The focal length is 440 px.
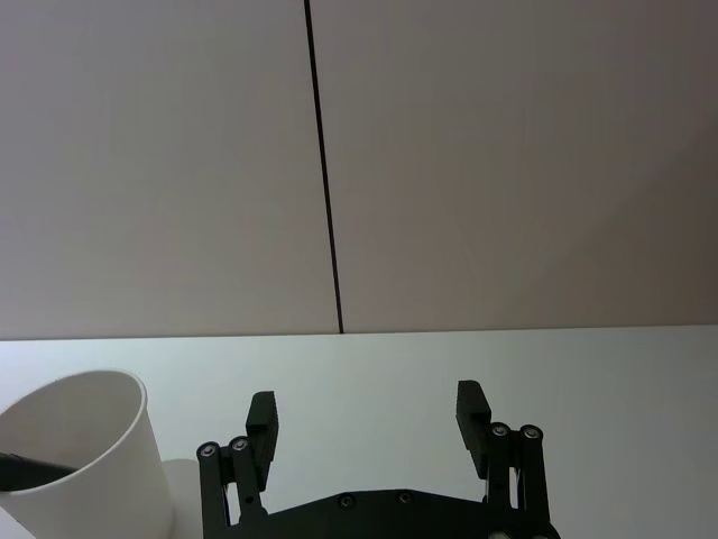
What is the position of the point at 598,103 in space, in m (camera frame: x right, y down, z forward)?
(0.196, -0.135, 0.356)

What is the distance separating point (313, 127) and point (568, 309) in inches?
12.40

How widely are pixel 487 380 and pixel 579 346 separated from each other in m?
0.110

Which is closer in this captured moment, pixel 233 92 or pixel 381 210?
pixel 233 92

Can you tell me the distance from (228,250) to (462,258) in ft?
0.769

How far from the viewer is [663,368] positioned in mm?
417

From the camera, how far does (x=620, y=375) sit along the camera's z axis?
1.358ft

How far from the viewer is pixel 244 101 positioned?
373 mm

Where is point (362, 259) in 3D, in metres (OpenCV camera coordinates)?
(0.006, -0.010, 0.443)

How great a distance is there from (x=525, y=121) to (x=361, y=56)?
14.5 cm

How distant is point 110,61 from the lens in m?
0.362

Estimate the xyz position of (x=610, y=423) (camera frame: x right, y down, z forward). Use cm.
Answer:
(21.4, 13.0, 36.9)

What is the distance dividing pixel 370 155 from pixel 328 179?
1.75 inches

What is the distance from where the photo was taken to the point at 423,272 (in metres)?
0.446

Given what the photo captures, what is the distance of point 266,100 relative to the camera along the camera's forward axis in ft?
1.219

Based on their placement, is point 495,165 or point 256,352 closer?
point 495,165

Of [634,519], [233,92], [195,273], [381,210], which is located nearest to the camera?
[634,519]

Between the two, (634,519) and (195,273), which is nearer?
(634,519)

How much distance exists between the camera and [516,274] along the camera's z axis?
44.1 cm

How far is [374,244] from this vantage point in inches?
17.06

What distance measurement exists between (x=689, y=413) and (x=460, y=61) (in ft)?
1.158

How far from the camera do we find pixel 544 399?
1.300 feet

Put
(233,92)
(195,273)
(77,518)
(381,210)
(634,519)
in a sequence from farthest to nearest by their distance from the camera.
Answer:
(195,273), (381,210), (233,92), (634,519), (77,518)
